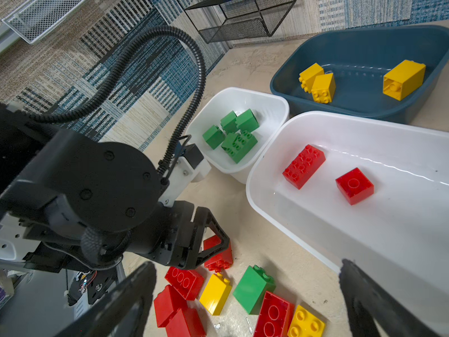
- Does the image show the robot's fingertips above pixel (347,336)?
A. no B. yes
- B.
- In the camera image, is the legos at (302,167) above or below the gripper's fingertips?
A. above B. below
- A.
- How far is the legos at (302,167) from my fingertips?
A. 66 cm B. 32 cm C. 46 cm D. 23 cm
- D.
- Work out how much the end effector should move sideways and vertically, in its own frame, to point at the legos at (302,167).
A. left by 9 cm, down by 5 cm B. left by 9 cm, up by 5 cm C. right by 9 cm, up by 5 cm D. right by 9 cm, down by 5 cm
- D.
